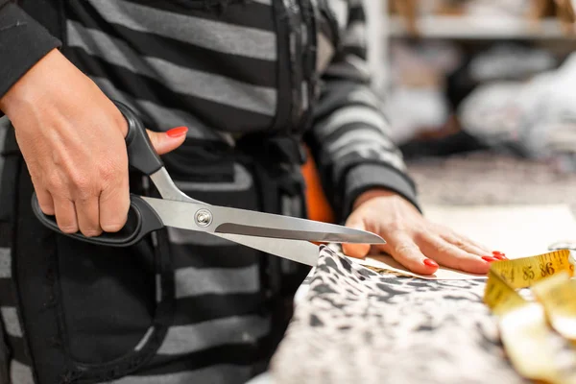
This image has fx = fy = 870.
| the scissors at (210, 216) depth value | 601 millimeters |
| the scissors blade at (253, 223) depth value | 592 millimeters |
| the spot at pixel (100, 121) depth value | 551 millimeters |
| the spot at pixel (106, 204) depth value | 572 millimeters |
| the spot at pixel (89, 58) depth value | 640 millimeters |
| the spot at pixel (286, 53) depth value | 680 millimeters |
